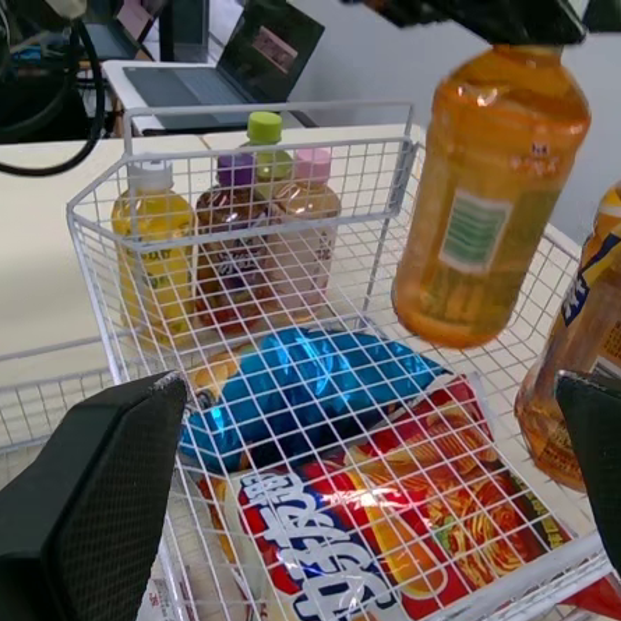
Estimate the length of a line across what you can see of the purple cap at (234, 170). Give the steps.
Actual size ≈ 2.5 cm
Edges: (218, 170), (254, 170)
Apparent size = 254 − 218 = 36 px
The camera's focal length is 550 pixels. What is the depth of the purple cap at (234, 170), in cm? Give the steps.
Distance from the camera = focal length × actual size ÷ apparent size = 550 × 2.5 ÷ 36 = 38.2 cm
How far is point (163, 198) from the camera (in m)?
0.35
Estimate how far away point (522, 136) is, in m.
0.20
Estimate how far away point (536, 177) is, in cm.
20.8
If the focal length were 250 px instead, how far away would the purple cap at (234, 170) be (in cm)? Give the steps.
Distance from the camera = focal length × actual size ÷ apparent size = 250 × 2.5 ÷ 36 = 17.4 cm
